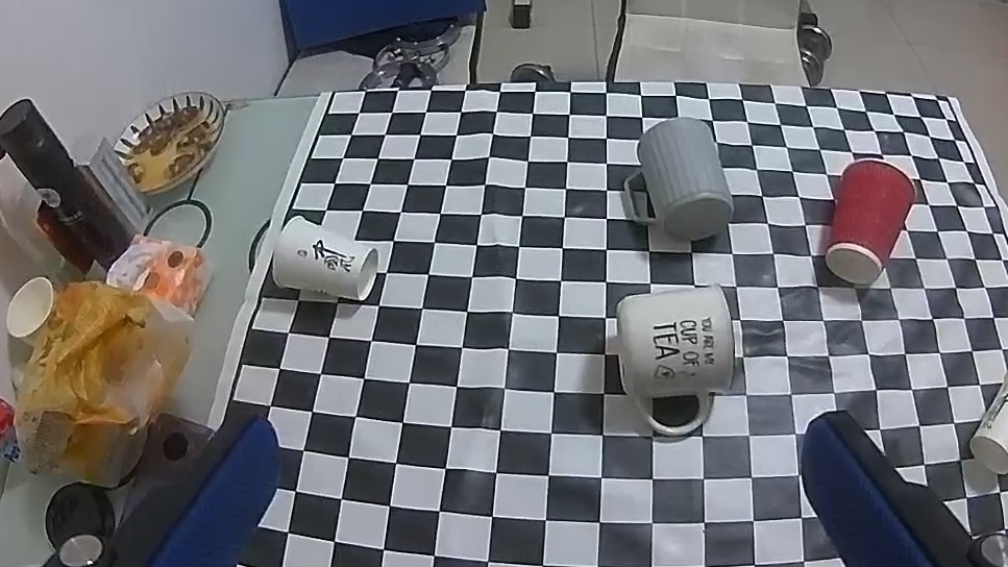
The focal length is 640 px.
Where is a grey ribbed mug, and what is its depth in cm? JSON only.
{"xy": [683, 179], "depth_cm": 61.6}
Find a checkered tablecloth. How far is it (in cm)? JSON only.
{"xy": [533, 520], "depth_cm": 49.4}
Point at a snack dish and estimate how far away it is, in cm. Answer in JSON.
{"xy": [169, 140], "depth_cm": 76.9}
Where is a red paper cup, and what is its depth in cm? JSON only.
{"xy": [869, 217], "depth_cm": 58.5}
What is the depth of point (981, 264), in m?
0.621
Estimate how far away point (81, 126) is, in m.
0.688
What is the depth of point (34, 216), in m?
0.528
